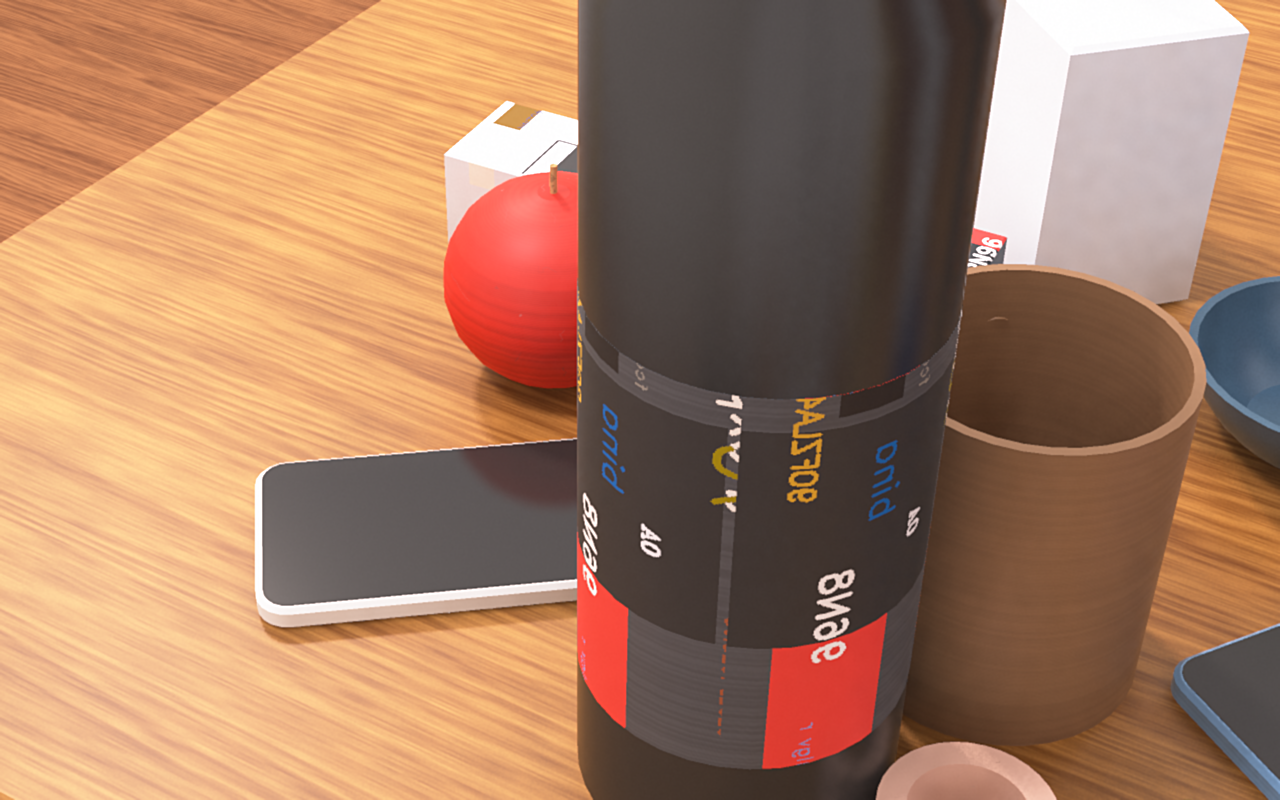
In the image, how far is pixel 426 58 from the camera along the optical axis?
0.860 m

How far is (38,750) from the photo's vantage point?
53.6 cm

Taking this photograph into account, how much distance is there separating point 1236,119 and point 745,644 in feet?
1.551

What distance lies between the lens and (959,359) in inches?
22.14

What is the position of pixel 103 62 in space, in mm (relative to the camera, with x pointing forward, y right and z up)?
(2463, -676, 425)

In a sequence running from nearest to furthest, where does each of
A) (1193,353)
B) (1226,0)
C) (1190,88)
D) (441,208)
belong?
(1193,353), (1190,88), (441,208), (1226,0)

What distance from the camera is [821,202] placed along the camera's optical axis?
1.259 feet

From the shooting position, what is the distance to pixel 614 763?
0.505 meters

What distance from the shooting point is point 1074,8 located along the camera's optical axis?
660mm

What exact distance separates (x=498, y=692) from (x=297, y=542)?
0.084m

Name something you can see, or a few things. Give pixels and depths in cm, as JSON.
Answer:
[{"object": "mug", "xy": [1049, 518], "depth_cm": 49.3}]

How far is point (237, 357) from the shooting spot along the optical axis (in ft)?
2.236

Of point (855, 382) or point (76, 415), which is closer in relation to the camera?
point (855, 382)

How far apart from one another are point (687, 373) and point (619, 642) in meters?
0.091

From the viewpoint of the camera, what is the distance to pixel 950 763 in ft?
1.685

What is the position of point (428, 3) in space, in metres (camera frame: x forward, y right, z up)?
(0.903, -0.098, 0.183)

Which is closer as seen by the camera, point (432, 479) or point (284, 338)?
point (432, 479)

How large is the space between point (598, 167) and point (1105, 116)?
304mm
